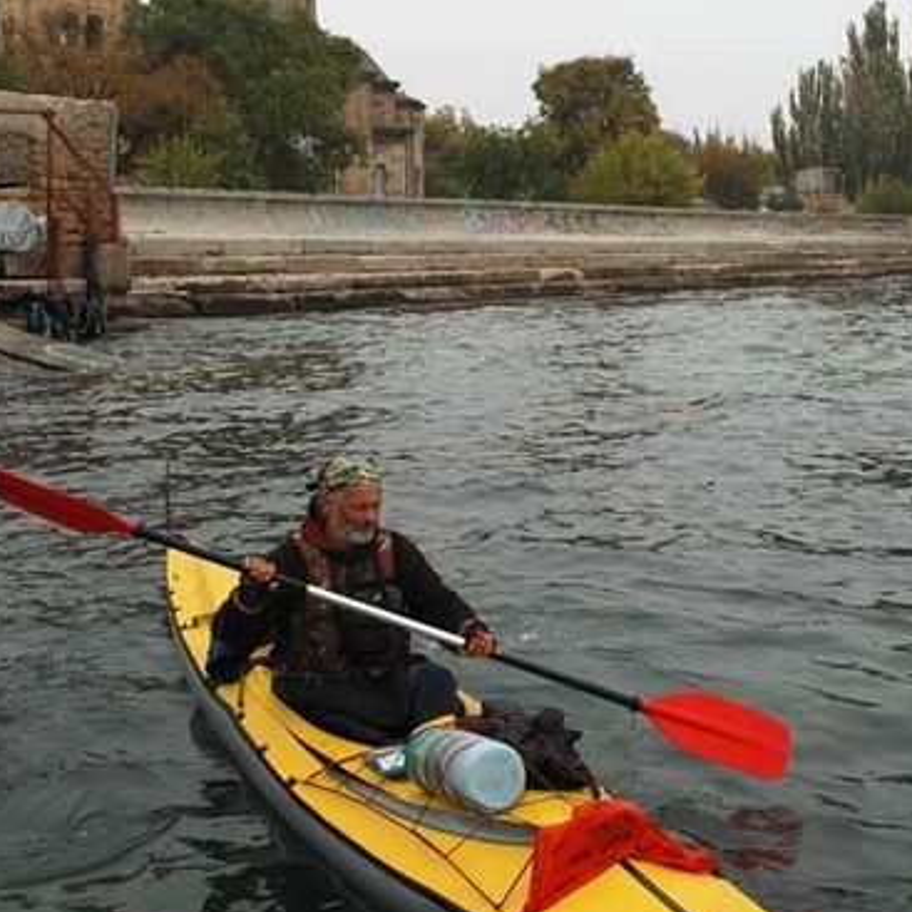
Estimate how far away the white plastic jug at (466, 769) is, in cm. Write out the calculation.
Edges: (404, 749), (526, 788)
Physical span ≈ 39.6 cm
Span in the image = √((526 - 404)² + (788 - 749)²) = 128 px
Focal length ≈ 1370 px
Depth = focal length × physical span / span in the image = 1370 × 39.6 / 128 = 423.8 cm
